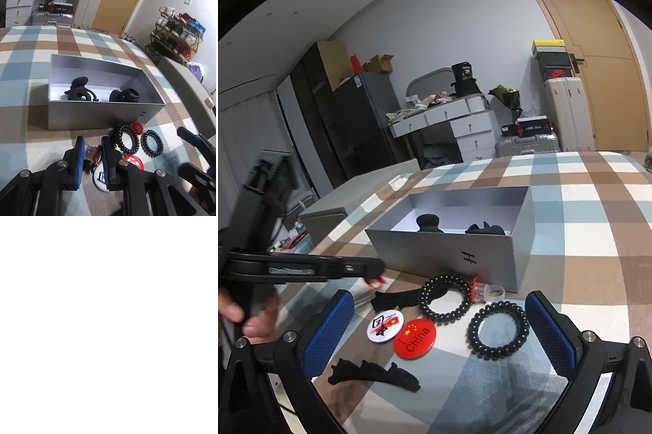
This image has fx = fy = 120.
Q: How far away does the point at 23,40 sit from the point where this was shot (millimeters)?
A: Roughly 264 millimetres from the viewpoint.
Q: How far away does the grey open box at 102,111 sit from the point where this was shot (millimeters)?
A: Roughly 151 millimetres from the viewpoint.
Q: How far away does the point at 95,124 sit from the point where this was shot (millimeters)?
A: Roughly 176 millimetres from the viewpoint.
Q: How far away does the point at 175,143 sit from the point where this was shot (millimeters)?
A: Roughly 248 millimetres from the viewpoint.
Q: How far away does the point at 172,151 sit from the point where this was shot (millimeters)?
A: Roughly 228 millimetres from the viewpoint.
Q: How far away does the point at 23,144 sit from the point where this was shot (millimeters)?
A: Roughly 127 millimetres from the viewpoint.
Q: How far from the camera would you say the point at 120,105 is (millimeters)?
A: Looks like 153 millimetres.
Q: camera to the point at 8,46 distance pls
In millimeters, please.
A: 226 millimetres or so.
